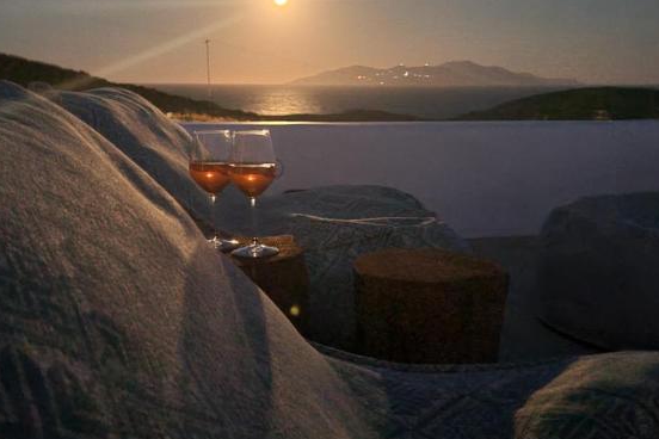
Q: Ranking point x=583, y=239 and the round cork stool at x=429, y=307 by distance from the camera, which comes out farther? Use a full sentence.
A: Of point x=583, y=239 and the round cork stool at x=429, y=307, the camera is farther from point x=583, y=239.
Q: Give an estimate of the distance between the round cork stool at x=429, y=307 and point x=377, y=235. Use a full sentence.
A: A straight line from the round cork stool at x=429, y=307 to point x=377, y=235 would be 0.49 m long.
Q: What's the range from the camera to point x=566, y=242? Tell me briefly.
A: Measured from the camera, point x=566, y=242 is 2.42 m away.
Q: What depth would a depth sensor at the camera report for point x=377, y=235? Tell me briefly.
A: The distance from the camera to point x=377, y=235 is 2.20 m.
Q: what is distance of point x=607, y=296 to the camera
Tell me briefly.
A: The camera is separated from point x=607, y=296 by 2.27 m.
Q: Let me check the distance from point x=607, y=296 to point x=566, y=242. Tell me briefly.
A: The 3D distance between point x=607, y=296 and point x=566, y=242 comes to 0.21 m.
